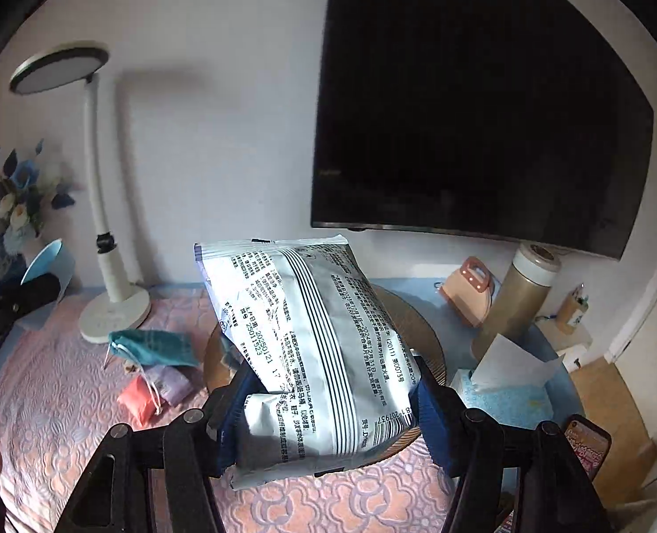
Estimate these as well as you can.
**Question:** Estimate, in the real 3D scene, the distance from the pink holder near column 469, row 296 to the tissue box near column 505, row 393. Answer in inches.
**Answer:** 8.4 in.

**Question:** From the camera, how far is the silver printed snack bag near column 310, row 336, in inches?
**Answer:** 3.7 in.

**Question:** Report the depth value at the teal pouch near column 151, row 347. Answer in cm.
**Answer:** 28.1 cm.

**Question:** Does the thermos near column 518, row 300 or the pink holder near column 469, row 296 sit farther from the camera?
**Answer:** The pink holder.

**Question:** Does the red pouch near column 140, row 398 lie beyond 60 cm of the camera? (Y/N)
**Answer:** N.

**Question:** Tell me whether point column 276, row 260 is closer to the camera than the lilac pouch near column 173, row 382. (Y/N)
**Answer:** Y.

